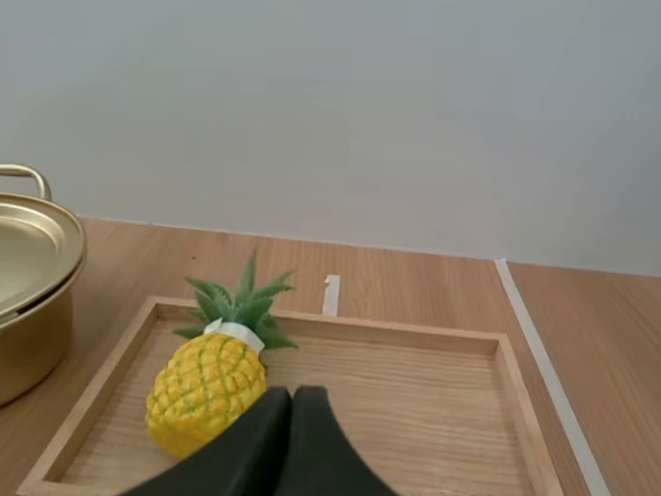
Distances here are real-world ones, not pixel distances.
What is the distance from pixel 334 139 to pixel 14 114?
0.287 m

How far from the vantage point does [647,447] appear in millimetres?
305

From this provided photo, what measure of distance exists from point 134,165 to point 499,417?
38.5cm

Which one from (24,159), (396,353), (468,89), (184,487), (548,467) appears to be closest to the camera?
(184,487)

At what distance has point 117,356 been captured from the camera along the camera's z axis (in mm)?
311

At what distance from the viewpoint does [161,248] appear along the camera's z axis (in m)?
0.473

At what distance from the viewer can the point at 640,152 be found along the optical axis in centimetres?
44.0

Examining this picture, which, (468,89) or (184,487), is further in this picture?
(468,89)

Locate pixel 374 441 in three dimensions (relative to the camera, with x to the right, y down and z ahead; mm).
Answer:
(26, 112, 286)

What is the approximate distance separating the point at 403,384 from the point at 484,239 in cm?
21.7

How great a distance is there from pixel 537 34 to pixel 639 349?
26.6cm

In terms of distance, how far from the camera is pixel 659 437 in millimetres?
313

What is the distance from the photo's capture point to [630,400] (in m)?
0.341

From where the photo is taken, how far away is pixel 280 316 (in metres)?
0.358

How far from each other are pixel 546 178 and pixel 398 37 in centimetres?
18.5

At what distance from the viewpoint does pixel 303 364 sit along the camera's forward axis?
0.338m

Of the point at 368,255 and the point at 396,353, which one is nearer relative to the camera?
the point at 396,353

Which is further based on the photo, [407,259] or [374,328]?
[407,259]

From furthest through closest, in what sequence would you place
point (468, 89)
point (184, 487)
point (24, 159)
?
point (24, 159) > point (468, 89) > point (184, 487)

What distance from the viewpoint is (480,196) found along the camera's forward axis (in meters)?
0.471

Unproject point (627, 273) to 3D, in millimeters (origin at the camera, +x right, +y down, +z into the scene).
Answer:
(303, 26, 498)

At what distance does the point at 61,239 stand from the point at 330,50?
0.249 m

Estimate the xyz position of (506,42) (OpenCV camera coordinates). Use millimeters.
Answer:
(142, -165, 406)
